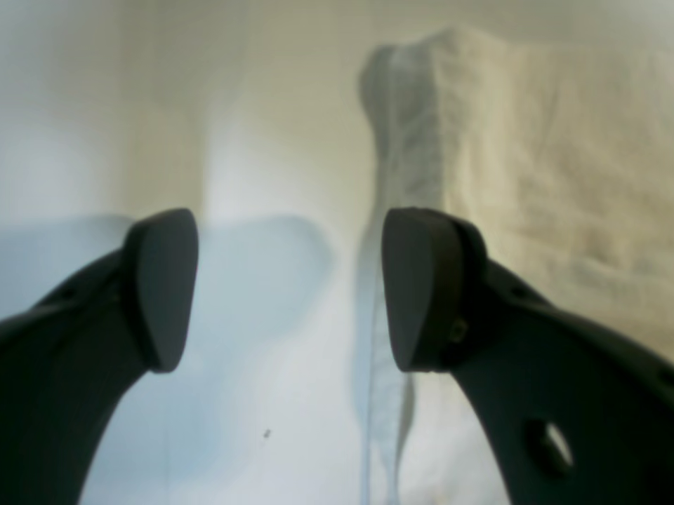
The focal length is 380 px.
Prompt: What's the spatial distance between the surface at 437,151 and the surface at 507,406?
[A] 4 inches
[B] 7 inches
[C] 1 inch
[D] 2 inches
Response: [A] 4 inches

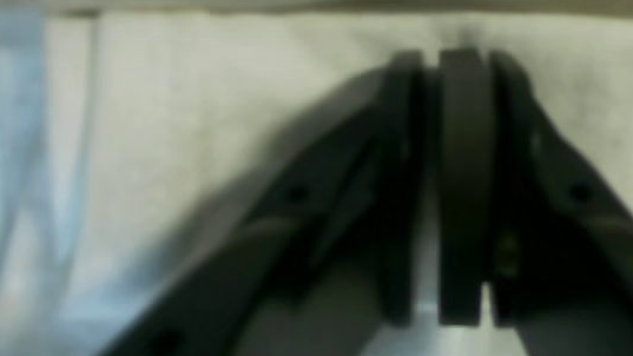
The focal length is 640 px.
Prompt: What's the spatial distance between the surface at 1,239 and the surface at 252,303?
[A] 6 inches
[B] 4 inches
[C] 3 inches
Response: [C] 3 inches

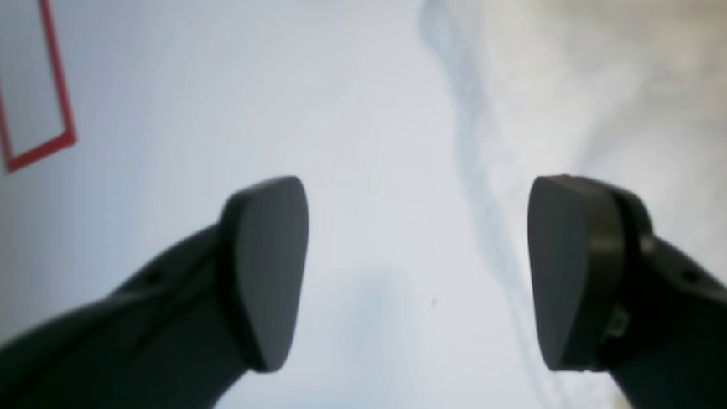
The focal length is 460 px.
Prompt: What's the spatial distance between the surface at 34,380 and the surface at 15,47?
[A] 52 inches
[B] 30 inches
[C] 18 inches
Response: [C] 18 inches

